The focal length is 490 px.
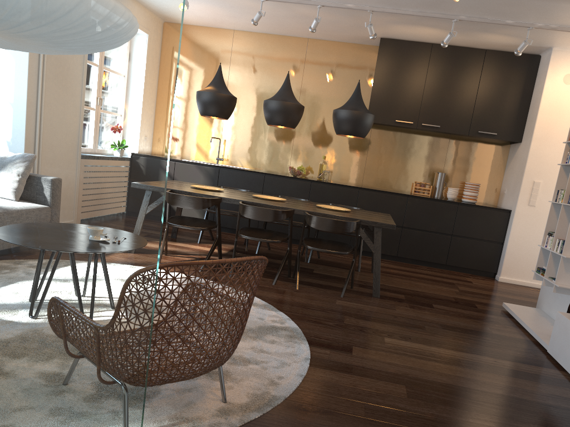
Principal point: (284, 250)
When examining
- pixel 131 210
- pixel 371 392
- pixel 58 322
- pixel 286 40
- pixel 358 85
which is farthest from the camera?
pixel 286 40

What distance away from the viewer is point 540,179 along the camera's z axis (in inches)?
231

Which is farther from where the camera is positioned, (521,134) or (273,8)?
(521,134)

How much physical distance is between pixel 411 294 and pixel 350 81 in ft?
11.4

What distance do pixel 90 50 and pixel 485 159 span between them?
21.8ft

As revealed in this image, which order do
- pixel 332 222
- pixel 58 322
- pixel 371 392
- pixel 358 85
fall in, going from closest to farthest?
pixel 58 322
pixel 371 392
pixel 332 222
pixel 358 85

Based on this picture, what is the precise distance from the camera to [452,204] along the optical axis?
6.24 metres

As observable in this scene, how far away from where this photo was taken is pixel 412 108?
6329 millimetres

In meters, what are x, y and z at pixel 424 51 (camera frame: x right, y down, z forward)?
(1.76, -2.50, 6.20)

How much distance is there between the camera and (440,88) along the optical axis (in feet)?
20.5

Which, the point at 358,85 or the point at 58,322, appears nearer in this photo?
the point at 58,322

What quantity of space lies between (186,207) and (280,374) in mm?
2219

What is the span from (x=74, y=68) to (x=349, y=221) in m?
3.38

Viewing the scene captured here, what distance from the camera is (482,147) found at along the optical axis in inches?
264

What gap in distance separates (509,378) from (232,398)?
177cm

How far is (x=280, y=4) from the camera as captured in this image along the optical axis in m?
5.52

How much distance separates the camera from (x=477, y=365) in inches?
123

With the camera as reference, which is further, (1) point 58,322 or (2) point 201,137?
(2) point 201,137

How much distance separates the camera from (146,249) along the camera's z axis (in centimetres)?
95

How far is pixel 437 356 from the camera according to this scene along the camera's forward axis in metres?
3.18

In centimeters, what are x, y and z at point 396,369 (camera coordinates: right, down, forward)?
(65, 70, 288)

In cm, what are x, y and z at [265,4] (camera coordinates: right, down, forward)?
(-22, -281, 560)

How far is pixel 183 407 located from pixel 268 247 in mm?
3912
